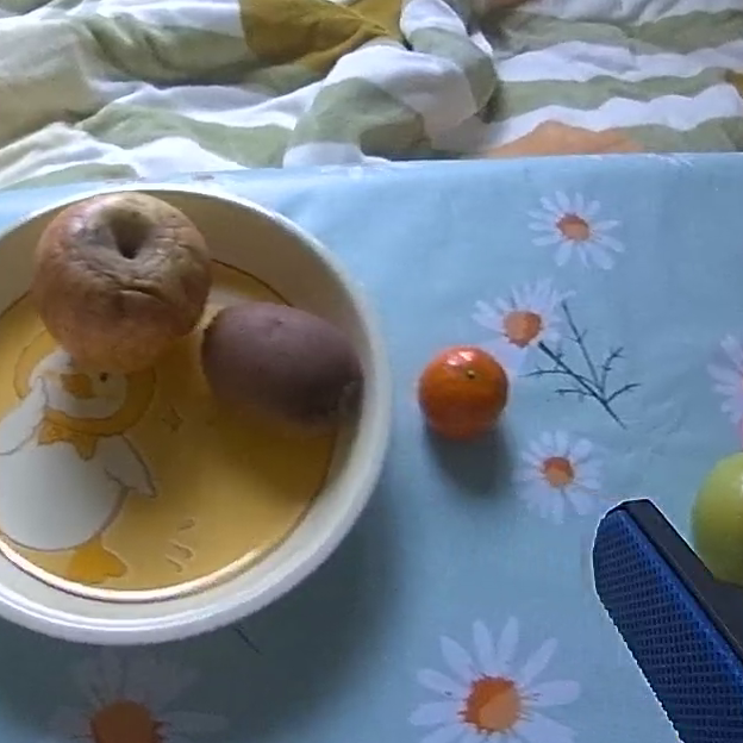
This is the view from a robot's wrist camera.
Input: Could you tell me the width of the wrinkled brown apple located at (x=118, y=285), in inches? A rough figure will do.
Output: Approximately 3 in
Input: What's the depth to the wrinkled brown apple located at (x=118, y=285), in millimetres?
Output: Approximately 261 mm
